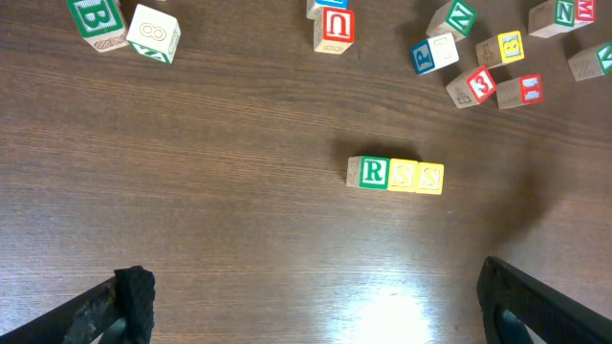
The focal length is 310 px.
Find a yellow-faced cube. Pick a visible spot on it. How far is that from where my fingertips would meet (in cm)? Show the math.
Where the fingertips would meet: at (303, 282), depth ≈ 9.5 cm
Yellow-faced cube: at (403, 171), depth ≈ 29.9 cm
Ahead = object depth − fingertip depth = 29.9 − 9.5 = 20.4 cm
Right of the fingertips ≈ 9.4 cm
Down from the fingertips ≈ -3.5 cm
Straight-line distance = √(ahead² + right² + down²) = √(20.4² + 9.4² + (-3.5)²) = 22.7 cm
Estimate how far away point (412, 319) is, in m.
0.344
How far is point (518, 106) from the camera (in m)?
0.372
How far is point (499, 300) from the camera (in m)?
0.081
